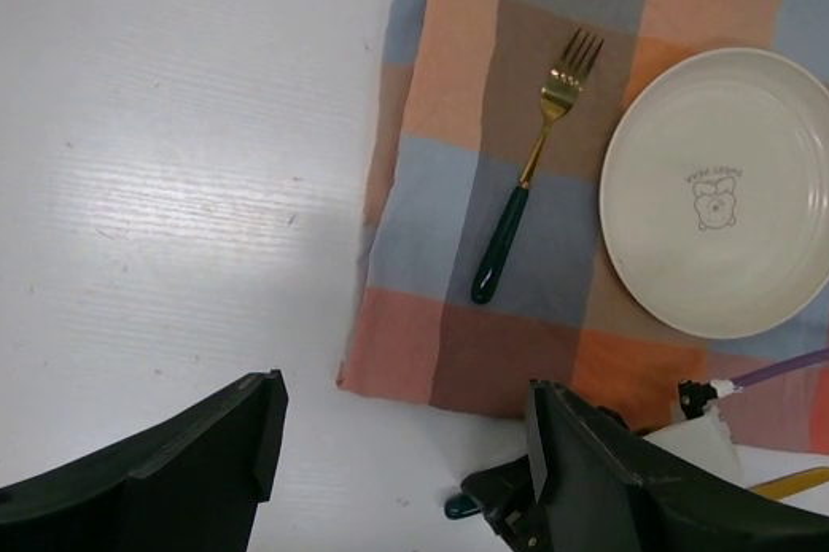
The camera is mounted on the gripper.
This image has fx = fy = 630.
Give the pixel coordinates of the fork. Write 'N/A' for anything that's not in the picture.
=> 508,234
